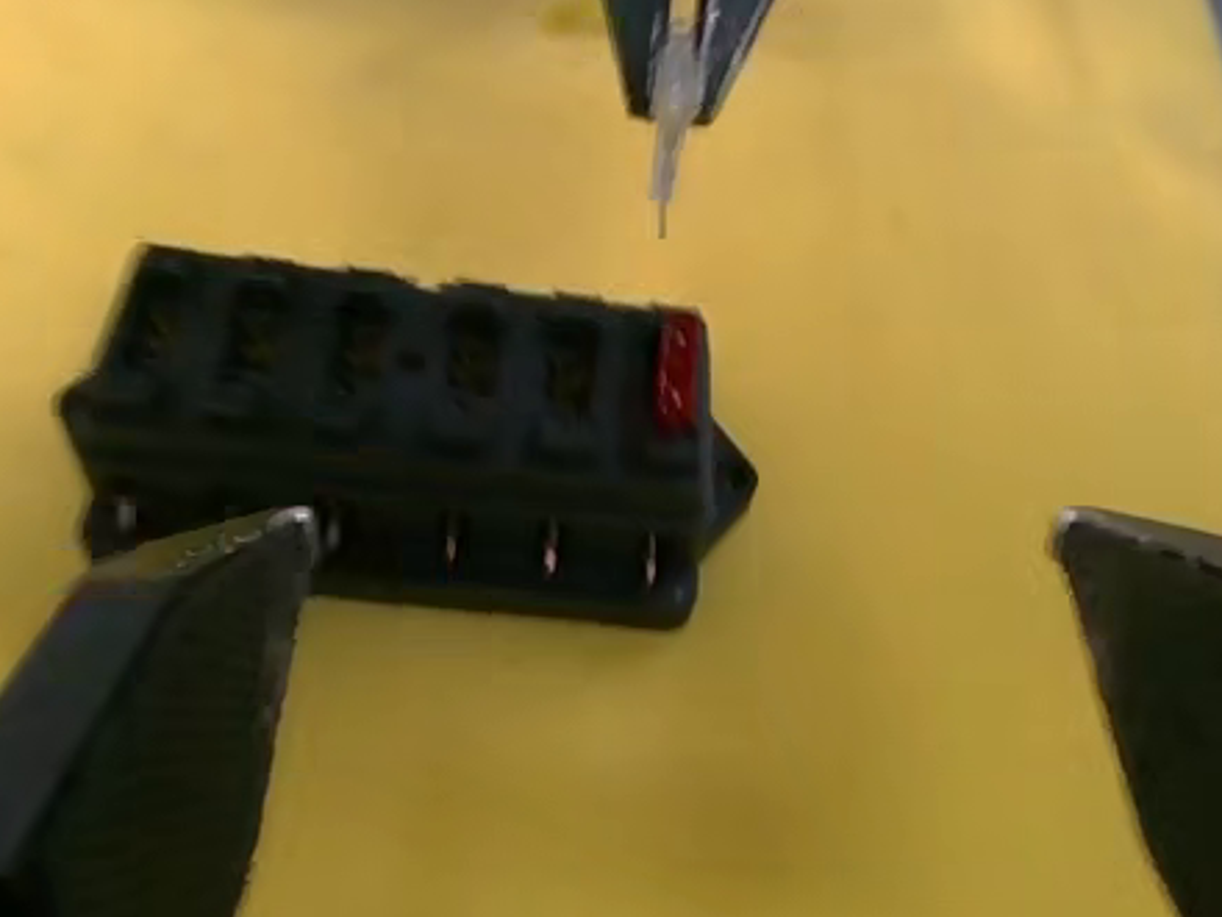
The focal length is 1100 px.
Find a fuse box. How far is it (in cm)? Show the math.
Location: (412, 443)
Edge pixels: (59, 398), (757, 481)
Size in pixels = sqrt((757 - 59)^2 + (481 - 398)^2) = 703 px
Actual size: about 10.3 cm
Distance = focal length * actual size / size in pixels = 1100 * 10.3 / 703 = 16.1 cm
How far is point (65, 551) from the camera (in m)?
0.163
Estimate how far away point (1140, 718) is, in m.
0.087
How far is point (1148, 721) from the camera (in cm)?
8.5
